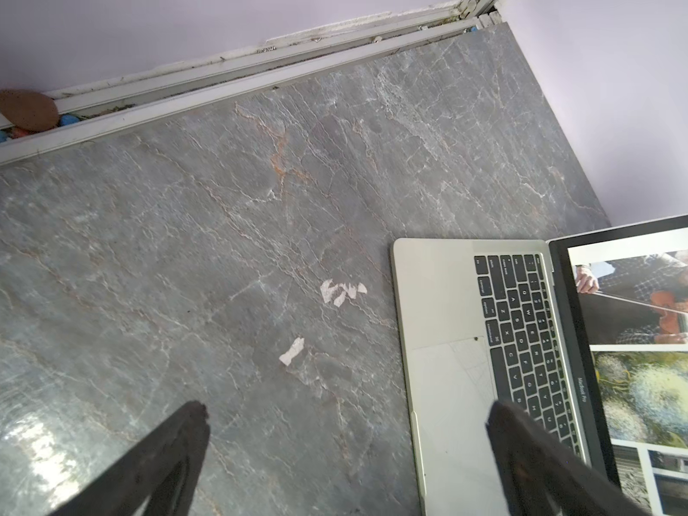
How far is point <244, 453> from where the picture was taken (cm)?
17.5
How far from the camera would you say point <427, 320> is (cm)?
24.1
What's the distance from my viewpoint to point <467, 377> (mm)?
249
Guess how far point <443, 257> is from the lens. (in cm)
26.1
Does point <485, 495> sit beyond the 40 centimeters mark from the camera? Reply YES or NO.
NO
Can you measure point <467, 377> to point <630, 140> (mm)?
421
